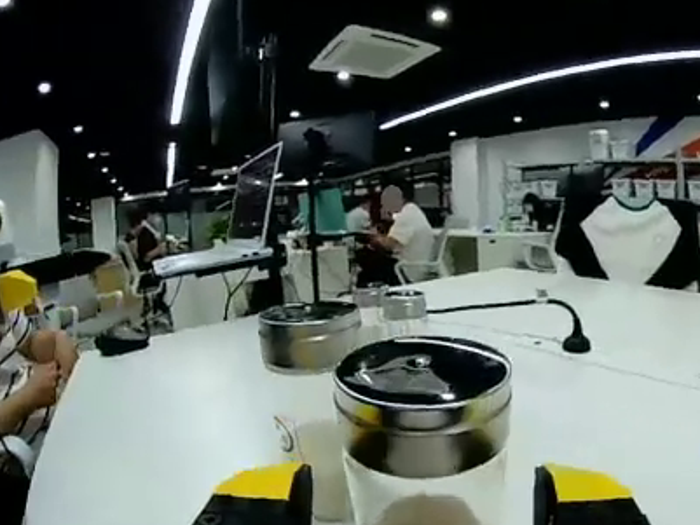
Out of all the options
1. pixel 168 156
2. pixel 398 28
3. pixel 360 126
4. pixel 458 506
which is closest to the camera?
pixel 458 506

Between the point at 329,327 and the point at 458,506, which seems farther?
the point at 329,327

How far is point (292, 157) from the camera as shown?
2170 millimetres

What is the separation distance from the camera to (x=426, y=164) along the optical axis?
231.69 inches

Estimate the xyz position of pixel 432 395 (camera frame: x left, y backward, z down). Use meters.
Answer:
(-0.020, -0.086, 0.033)

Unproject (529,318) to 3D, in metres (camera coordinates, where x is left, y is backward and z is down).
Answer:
(-0.291, -0.544, 0.088)

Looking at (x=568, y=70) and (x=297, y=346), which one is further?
(x=568, y=70)

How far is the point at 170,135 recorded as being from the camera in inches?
187.28

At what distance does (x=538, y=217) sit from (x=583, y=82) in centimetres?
206.4

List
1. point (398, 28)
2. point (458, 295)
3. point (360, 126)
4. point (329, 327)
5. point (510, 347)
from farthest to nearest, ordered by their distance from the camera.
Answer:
point (398, 28) → point (360, 126) → point (458, 295) → point (510, 347) → point (329, 327)

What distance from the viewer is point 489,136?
17.772ft

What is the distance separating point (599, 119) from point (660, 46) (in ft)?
6.580

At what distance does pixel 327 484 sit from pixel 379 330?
0.846 feet

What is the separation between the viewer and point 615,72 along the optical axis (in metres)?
3.189

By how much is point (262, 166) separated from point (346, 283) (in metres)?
1.663

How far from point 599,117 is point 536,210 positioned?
1948 millimetres

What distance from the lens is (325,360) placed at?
0.163 meters

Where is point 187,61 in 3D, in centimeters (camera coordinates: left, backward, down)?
(148.3, -264.7, -174.4)

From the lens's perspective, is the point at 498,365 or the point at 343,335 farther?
the point at 343,335

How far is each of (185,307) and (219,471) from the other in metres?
1.782

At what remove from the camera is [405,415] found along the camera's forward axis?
0.270 ft

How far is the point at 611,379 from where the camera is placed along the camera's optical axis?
0.294 metres

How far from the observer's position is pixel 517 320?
54.2 centimetres
